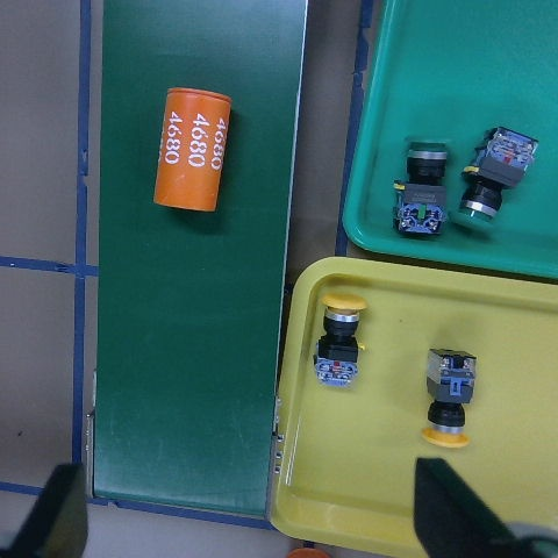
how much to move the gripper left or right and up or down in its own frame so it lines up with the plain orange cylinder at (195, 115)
0.02 m left; 0.15 m up.
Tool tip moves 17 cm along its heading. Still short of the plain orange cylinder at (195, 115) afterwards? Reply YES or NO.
YES
